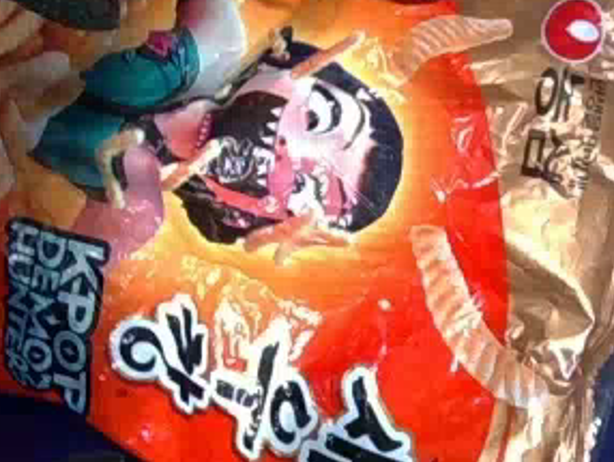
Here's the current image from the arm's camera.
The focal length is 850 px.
the orange snack bag at [295, 267] further than 10 centimetres from cam
(Y/N) -> Y
Range to point [237, 314] in centimetres? -> About 22 centimetres
the depth at point [297, 387] in centimetres? -> About 21 centimetres
Point [159, 331] — depth in centimetres? -> About 23 centimetres
What depth would a depth sensor at the camera report for point [366, 458] in centimetres? -> About 20 centimetres
Figure out whether point [460, 417] or point [164, 289] is nearer the camera. -> Point [460, 417]
Between point [164, 289] and the orange snack bag at [295, 267], what's the distance in centimetres? -> About 4 centimetres
If I'm looking through this camera, how far away is point [211, 63] in centimetres? -> About 23 centimetres
